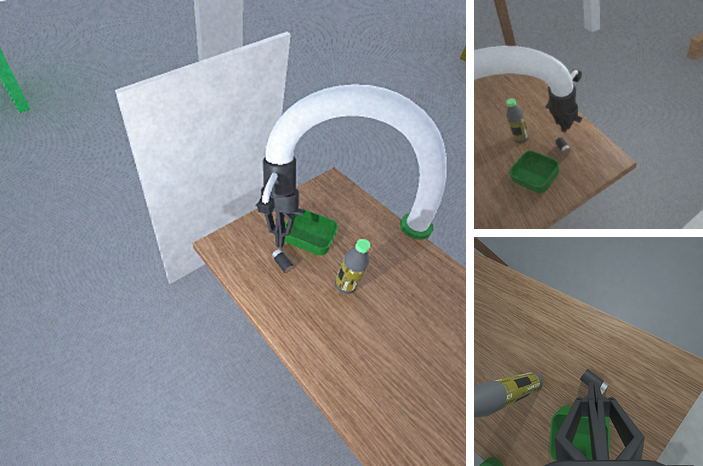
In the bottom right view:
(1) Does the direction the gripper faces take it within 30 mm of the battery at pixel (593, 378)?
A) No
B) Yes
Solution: B)
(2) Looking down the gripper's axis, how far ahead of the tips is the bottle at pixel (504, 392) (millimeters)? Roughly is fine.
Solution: 12 mm
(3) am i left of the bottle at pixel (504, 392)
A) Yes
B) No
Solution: B)
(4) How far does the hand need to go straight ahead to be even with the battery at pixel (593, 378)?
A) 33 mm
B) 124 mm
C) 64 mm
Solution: C)
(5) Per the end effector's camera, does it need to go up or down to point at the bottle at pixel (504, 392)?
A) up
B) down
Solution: B)
